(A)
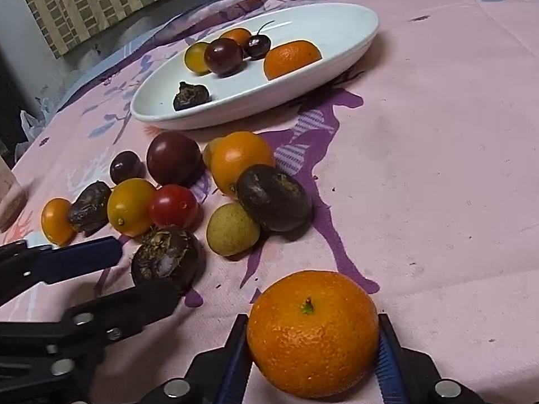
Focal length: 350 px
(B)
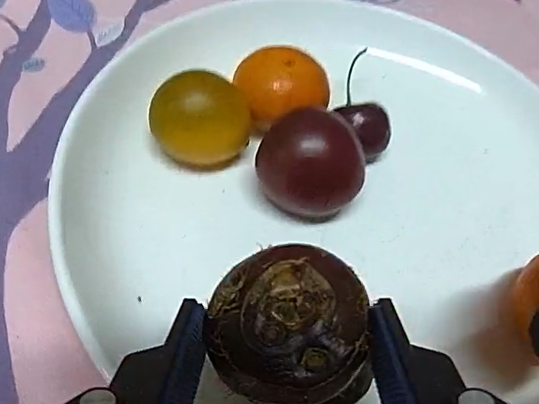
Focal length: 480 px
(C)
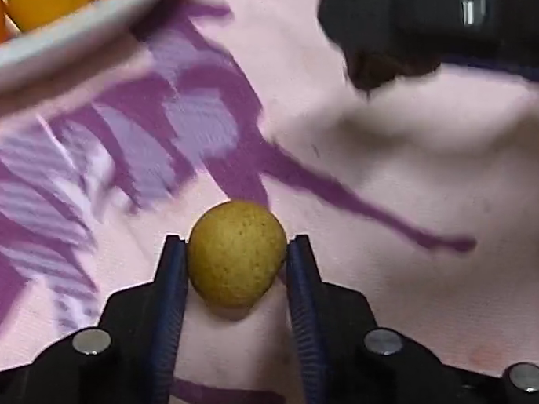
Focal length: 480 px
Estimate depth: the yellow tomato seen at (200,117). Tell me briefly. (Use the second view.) I'd say 17.5 centimeters.
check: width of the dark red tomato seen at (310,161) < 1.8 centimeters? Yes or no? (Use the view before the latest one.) No.
